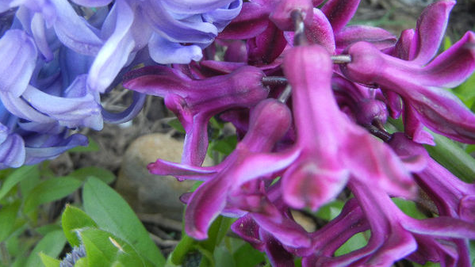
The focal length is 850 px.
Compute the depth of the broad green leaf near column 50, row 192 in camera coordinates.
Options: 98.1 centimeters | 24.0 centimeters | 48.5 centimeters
24.0 centimeters
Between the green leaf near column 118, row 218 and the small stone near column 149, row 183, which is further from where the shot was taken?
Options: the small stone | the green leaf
the small stone
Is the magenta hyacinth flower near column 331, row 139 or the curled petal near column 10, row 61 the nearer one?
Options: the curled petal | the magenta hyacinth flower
the magenta hyacinth flower
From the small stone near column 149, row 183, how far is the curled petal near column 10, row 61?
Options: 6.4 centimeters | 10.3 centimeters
10.3 centimeters
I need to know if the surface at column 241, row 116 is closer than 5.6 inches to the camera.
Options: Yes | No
No
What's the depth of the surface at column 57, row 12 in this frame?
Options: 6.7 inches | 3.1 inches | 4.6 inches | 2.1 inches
6.7 inches
